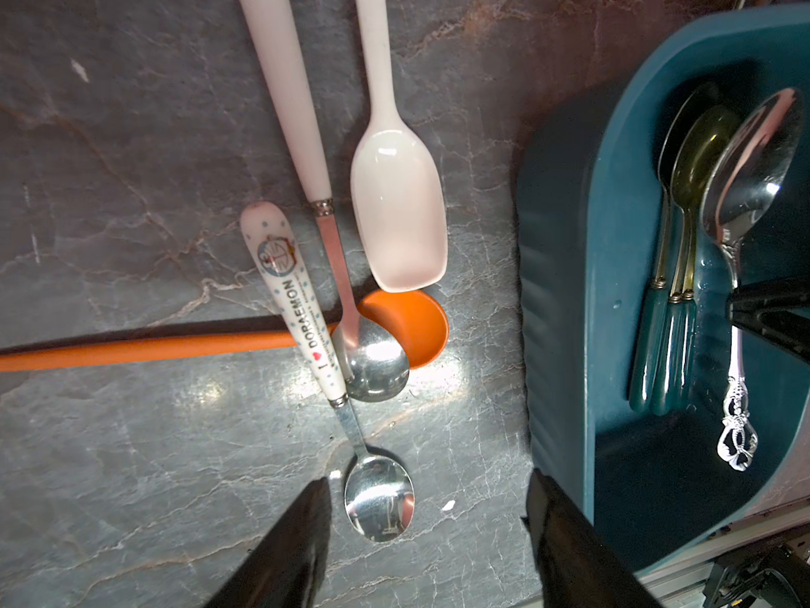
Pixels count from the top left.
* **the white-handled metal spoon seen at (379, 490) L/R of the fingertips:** left
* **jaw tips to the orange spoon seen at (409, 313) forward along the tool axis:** 7cm
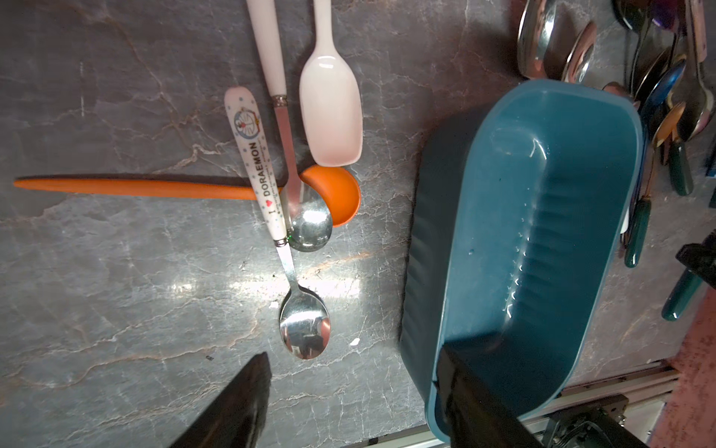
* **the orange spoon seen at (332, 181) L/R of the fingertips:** left
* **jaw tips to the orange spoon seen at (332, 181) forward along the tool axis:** 10cm
